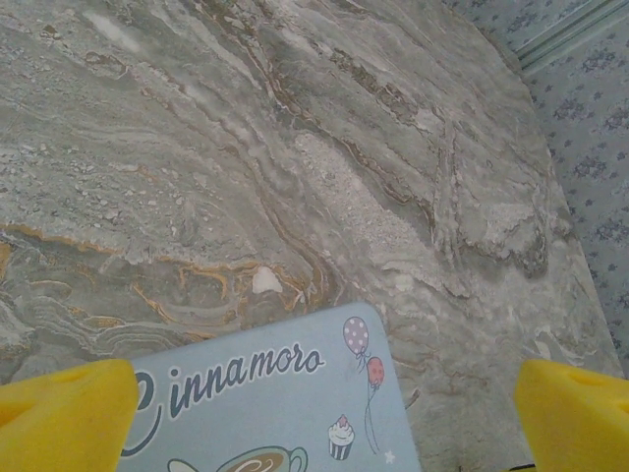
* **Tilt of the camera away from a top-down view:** 41 deg
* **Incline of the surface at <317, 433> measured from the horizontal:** 1 deg
